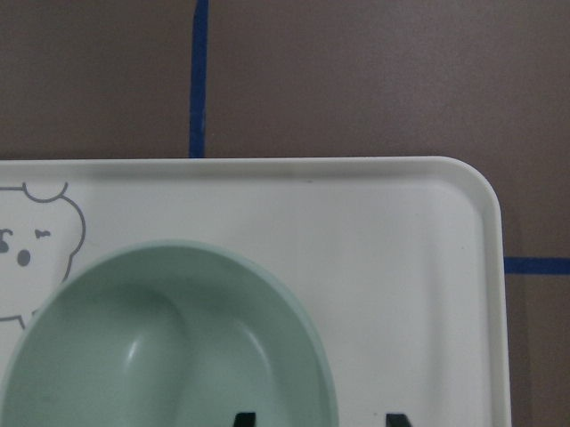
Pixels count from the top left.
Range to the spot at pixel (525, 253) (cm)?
23.7 cm

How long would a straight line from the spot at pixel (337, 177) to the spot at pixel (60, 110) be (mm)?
188 mm

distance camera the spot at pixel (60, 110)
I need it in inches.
10.8 in

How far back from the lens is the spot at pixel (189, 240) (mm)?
251 mm

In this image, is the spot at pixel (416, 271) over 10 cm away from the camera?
yes

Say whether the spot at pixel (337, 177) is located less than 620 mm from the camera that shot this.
yes

